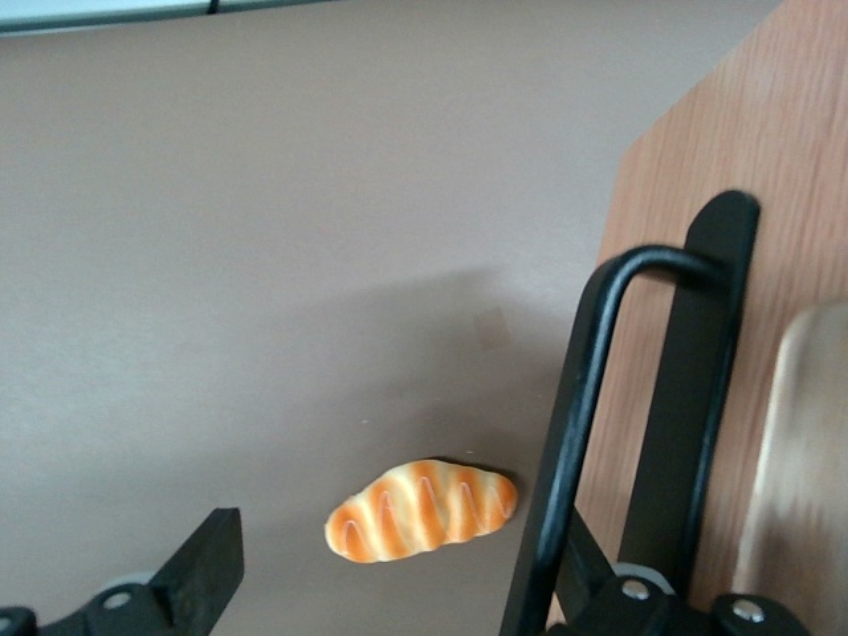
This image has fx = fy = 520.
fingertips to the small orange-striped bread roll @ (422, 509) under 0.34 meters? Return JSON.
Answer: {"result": true}
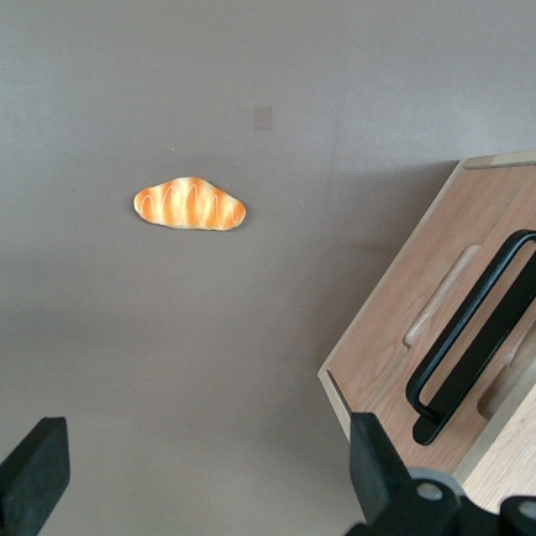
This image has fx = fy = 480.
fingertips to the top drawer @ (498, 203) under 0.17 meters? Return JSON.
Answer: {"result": false}
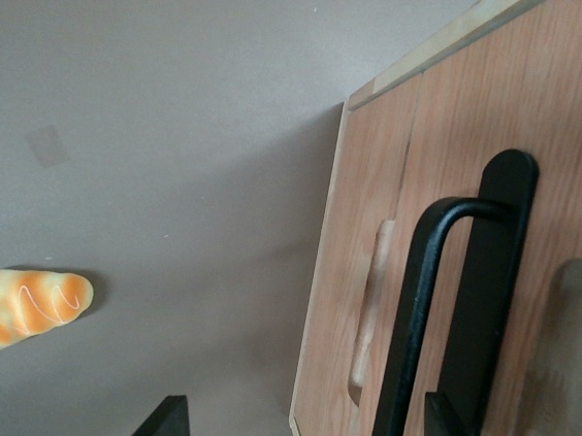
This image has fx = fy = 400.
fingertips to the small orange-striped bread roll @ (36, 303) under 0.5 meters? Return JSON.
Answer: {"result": true}
